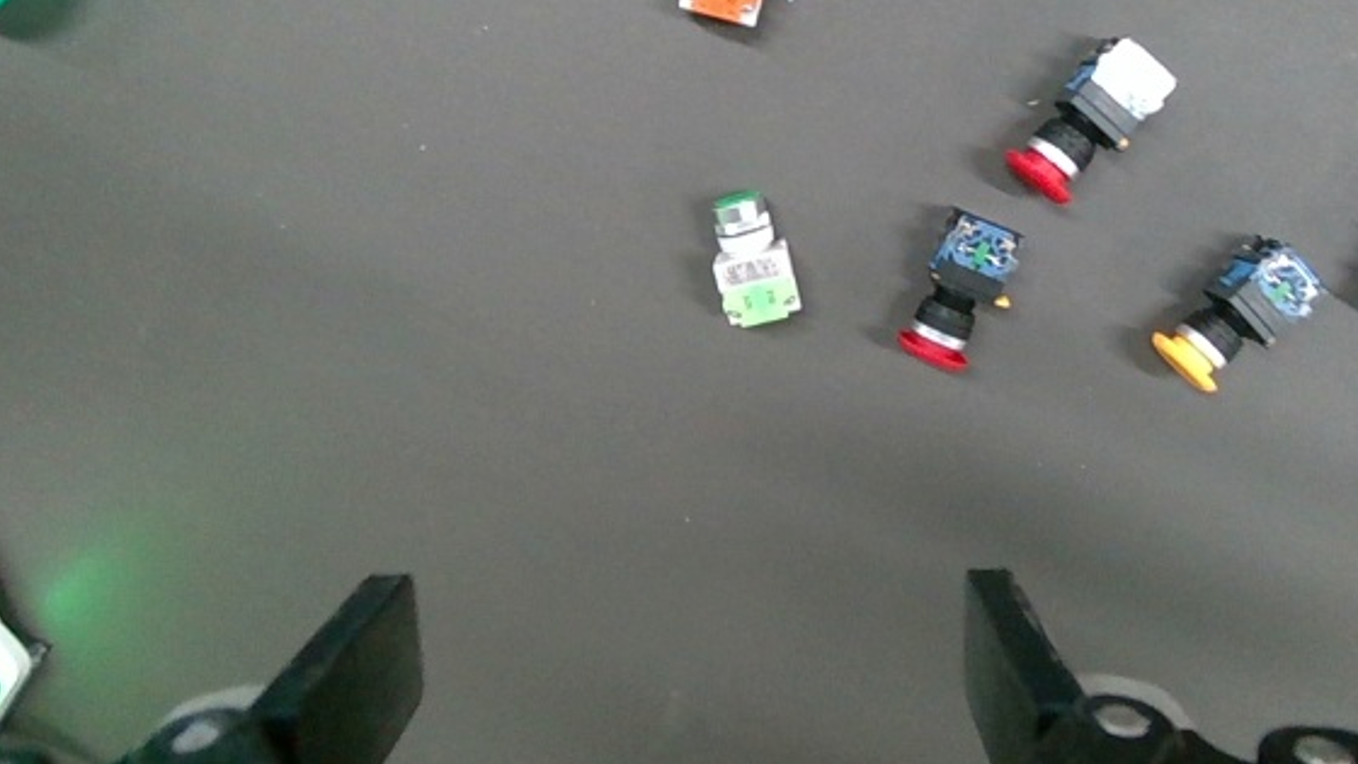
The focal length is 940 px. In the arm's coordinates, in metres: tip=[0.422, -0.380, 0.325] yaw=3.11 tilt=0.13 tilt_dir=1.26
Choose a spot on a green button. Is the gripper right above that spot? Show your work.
Green button: pixel (752, 268)
Where the gripper would land: (756, 272)
Gap right in the image ≈ -0.001 m
Gap up in the image ≈ 0.002 m
Image right, in the arm's axes = (cos(yaw), sin(yaw)) = (cos(3.11), sin(3.11)) = (-1.000, 0.032)
Image up, in the arm's axes = (-sin(yaw), cos(yaw)) = (-0.032, -1.000)
Move = gap right × image right + gap up × image up = -0.001 × (-1.000, 0.032) + 0.002 × (-0.032, -1.000) = (0.001, -0.002) m
Target = tip + move = (0.422, -0.380) + (0.001, -0.002) = (0.423, -0.382) m
Distance to move = √(0.001² + (-0.002)²) = 0.002 m
Lined up (within 0.02 m)? 0.002 < 0.02, so yes
